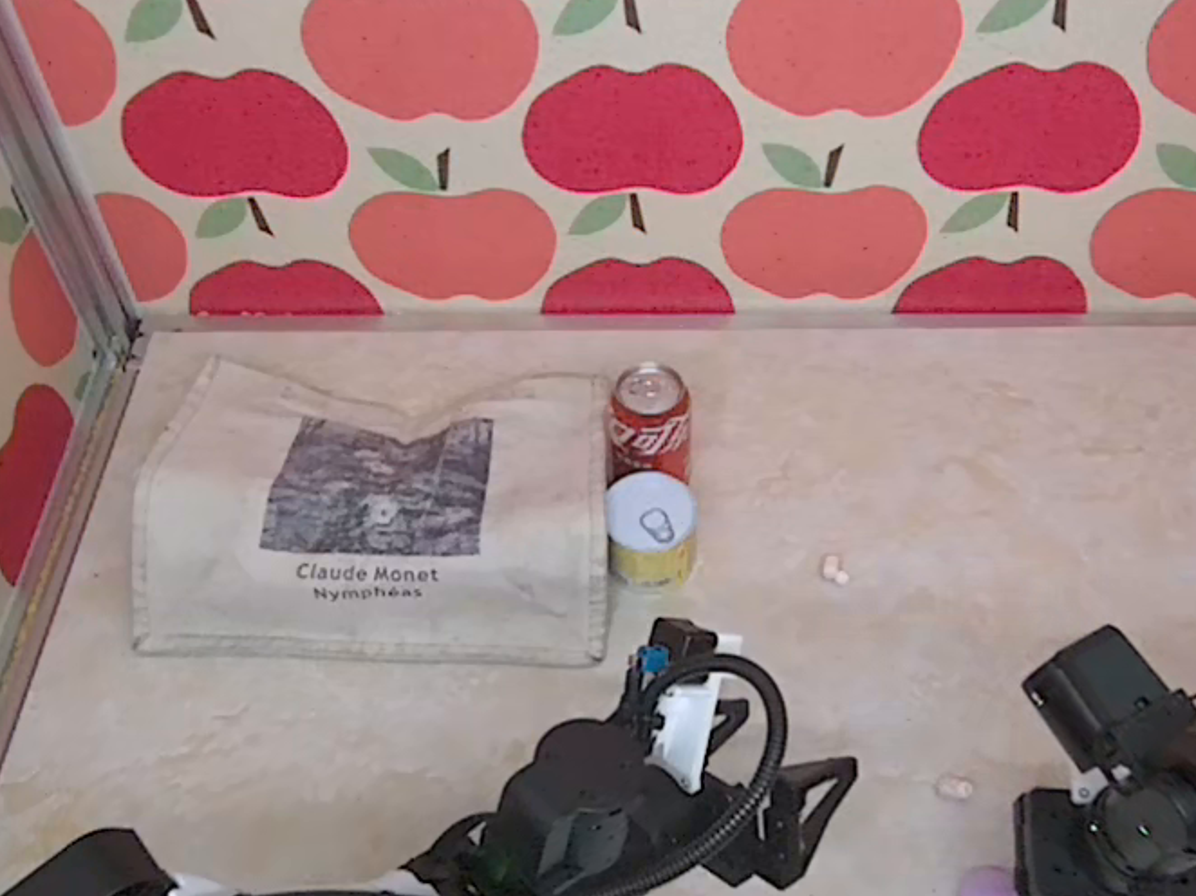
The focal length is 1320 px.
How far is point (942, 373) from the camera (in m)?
1.211
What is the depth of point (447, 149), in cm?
114.3
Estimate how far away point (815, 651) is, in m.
1.023
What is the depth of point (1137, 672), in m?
0.707
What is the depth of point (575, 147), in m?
1.147
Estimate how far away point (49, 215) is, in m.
1.154
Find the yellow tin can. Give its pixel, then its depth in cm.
(649, 517), 102.4 cm
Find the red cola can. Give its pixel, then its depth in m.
(653, 405), 1.043 m
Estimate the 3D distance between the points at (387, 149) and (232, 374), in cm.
23.7
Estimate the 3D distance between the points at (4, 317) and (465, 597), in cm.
47.2
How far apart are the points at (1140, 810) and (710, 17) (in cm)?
69.1
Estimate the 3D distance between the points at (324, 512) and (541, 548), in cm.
16.8
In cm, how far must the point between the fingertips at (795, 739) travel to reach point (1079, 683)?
19.3
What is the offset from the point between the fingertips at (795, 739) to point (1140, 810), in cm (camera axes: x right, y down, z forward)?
15.2, -0.6, -18.3
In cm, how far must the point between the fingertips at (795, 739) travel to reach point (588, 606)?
23.8
